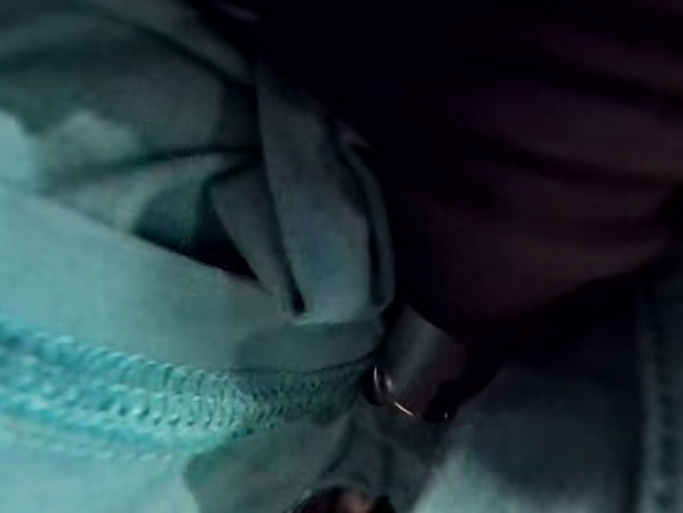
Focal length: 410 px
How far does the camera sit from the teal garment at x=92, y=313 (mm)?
64mm, roughly.

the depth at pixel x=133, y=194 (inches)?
2.6in from the camera.

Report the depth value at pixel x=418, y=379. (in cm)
The depth is 8.4cm.

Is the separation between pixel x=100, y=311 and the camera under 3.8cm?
no

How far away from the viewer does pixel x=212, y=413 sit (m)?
Around 0.074m.

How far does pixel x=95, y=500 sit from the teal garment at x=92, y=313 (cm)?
They're about 3.0cm apart.

